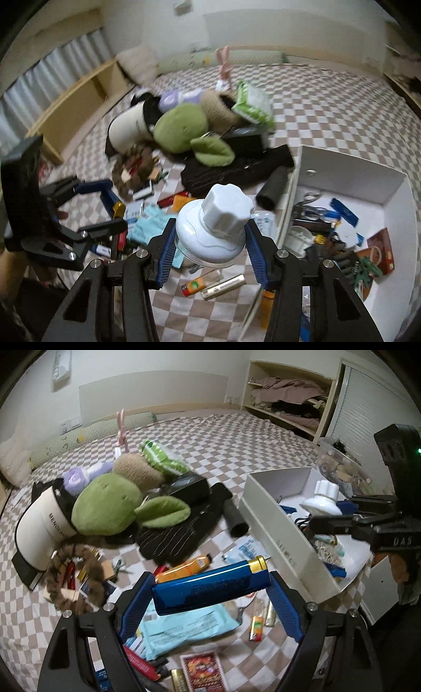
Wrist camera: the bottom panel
Tell me how much more distant the checkered bed at pixel <236, 436> is than the orange tube at pixel <184, 566>.
=> approximately 482mm
camera to the spot at pixel <187, 526> distance pls
=> approximately 338mm
Give me the range from the camera to the gold cap at pixel <258, 564>.
=> approximately 106mm
